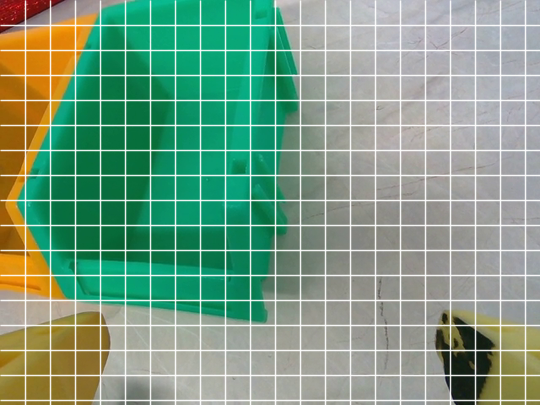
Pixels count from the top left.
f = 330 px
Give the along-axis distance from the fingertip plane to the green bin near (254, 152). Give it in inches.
Approximately 2.6 in.
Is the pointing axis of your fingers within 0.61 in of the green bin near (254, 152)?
No
